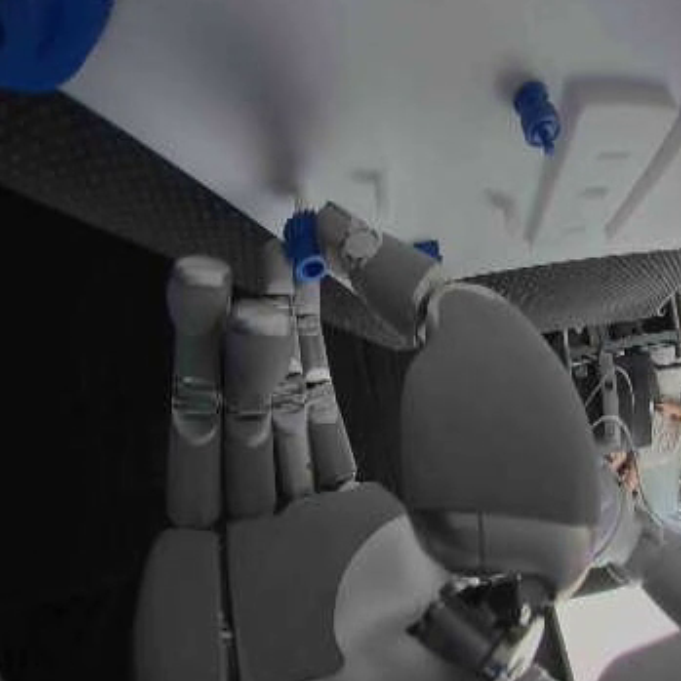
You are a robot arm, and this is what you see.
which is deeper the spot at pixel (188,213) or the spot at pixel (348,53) The spot at pixel (188,213) is deeper.
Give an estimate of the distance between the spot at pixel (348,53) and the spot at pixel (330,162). About 4.7 cm apart.
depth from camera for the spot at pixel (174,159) Estimated at 9.6 cm.
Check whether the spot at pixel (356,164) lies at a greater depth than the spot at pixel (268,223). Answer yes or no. no
